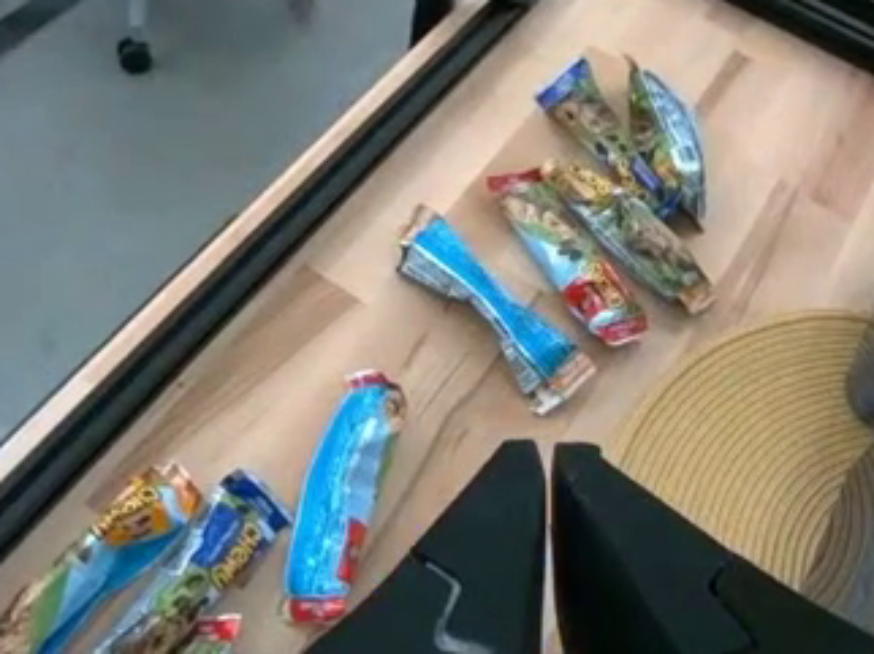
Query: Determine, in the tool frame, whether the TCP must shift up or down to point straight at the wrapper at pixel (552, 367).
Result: Down.
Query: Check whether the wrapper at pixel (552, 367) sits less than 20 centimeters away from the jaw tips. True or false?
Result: False.
